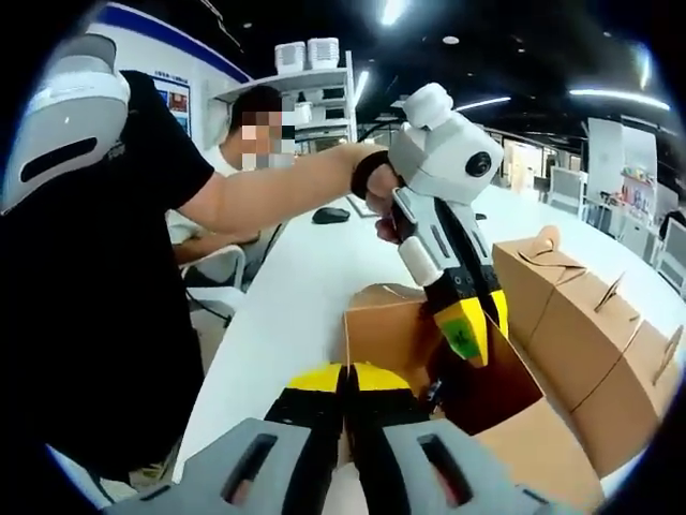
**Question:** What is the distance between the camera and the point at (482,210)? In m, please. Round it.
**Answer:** About 0.63 m

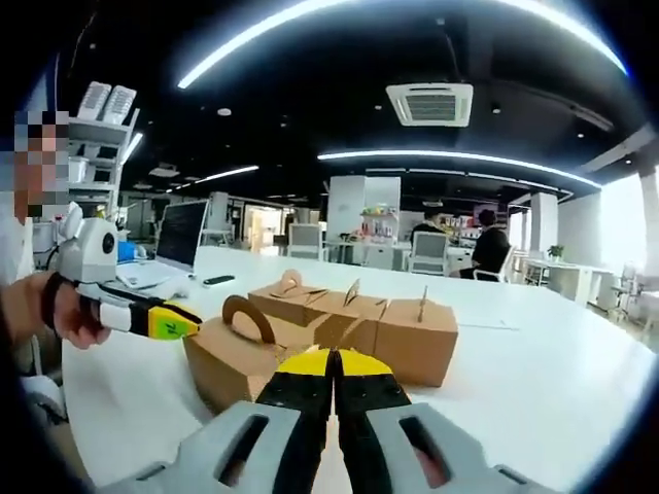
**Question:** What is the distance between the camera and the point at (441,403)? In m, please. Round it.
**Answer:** About 0.18 m

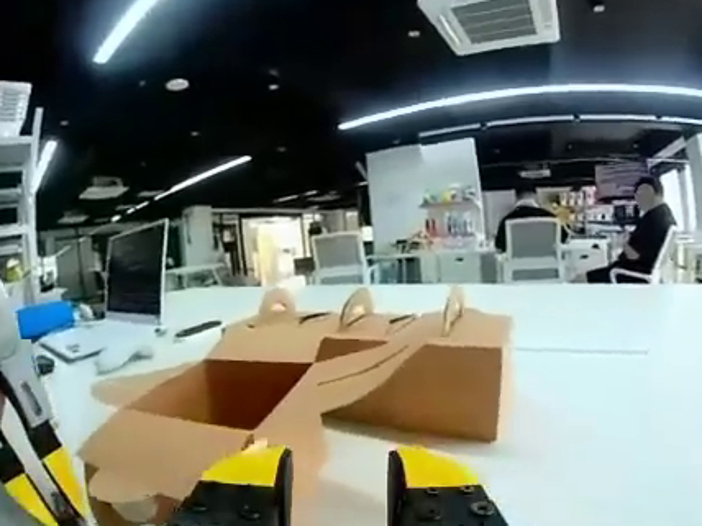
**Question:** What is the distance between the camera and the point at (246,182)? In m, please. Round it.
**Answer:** About 5.05 m

